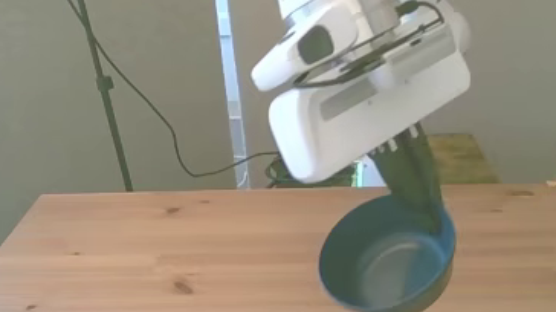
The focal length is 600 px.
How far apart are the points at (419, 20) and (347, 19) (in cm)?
9.7
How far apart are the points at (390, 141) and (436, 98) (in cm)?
6.3
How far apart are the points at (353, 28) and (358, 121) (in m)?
0.07
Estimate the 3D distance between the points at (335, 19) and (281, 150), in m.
0.11
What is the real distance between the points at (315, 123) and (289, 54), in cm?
5.6
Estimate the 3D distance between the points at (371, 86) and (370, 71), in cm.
1.3
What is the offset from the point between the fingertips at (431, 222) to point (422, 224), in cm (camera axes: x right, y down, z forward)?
-0.9, 0.1, -0.3
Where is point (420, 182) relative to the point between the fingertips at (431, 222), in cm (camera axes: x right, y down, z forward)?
-1.2, -3.5, -1.4
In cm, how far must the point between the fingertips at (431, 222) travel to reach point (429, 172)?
4.7
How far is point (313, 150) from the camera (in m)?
0.47
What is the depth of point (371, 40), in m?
0.49
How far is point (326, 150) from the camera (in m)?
0.48
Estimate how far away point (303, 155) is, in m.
0.47
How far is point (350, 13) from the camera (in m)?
0.47
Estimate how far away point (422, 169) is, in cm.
53.3
